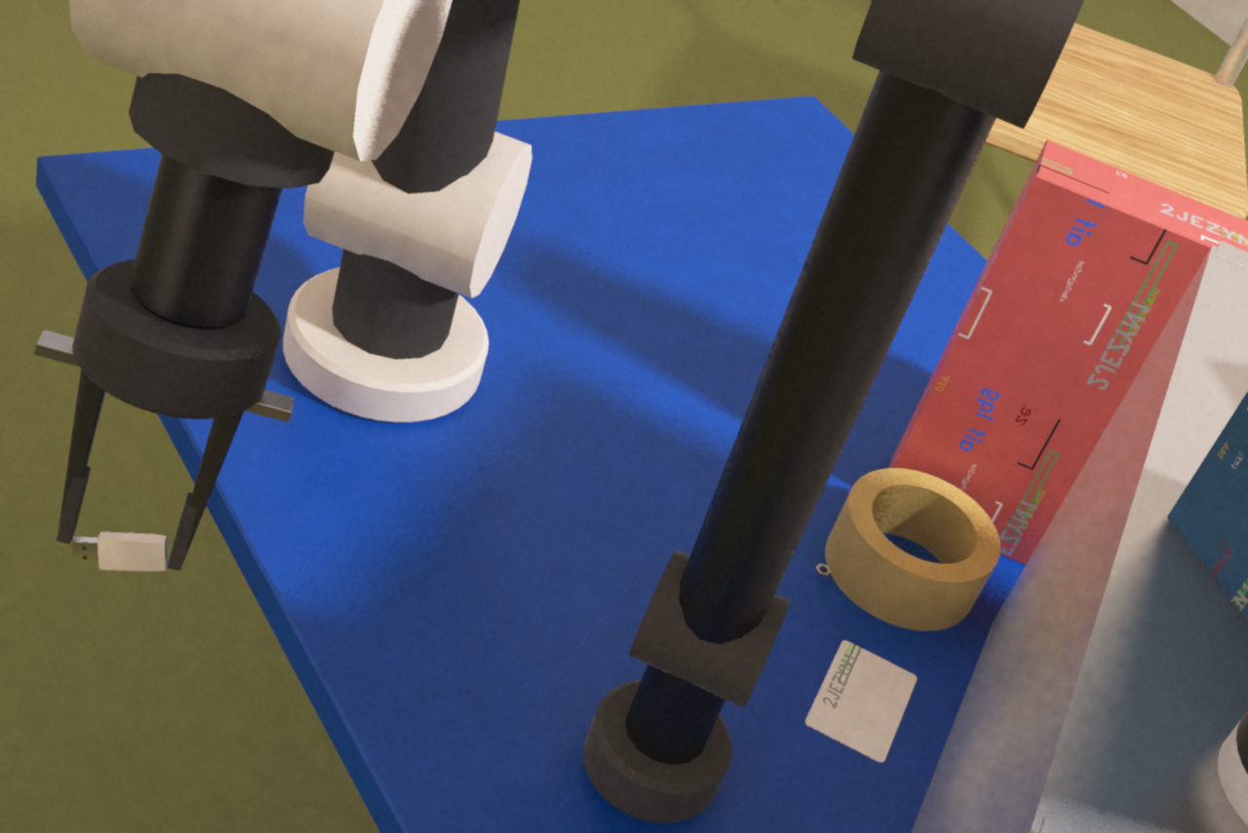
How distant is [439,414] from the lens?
117.4 centimetres

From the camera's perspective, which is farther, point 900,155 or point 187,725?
point 187,725

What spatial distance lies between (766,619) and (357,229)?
390mm

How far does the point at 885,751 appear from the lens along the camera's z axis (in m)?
1.051

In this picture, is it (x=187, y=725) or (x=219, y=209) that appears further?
(x=187, y=725)

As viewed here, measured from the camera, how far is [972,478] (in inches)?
47.25

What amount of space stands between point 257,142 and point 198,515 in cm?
20.0

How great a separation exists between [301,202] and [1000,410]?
0.565 meters

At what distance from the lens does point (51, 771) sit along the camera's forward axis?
1.592m

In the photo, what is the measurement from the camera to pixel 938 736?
1.073 meters

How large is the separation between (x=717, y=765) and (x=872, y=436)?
1.330 ft

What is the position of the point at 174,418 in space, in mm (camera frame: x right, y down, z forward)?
(-299, 2, 1124)

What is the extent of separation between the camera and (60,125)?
238.5 cm

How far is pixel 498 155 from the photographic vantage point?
1079mm

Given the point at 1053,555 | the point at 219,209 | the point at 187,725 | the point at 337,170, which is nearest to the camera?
the point at 219,209

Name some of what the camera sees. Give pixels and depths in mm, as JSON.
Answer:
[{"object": "card", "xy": [862, 701], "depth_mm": 1078}, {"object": "plug", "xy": [122, 551], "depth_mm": 787}]

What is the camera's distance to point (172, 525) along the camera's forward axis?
186.7cm

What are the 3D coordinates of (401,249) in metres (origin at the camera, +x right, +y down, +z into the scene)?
(-0.143, -0.108, 1.090)
